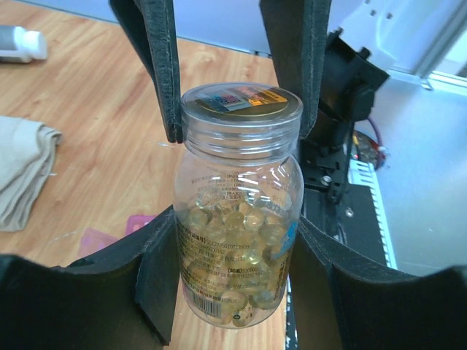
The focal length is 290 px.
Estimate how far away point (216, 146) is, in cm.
8.2
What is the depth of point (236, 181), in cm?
9.0
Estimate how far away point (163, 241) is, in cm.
10.0
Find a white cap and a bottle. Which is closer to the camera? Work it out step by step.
White cap: at (34, 44), depth: about 42.3 cm
Bottle: at (238, 185), depth: about 9.0 cm
Comparison: 9.0 < 42.3
Closer to the camera: bottle
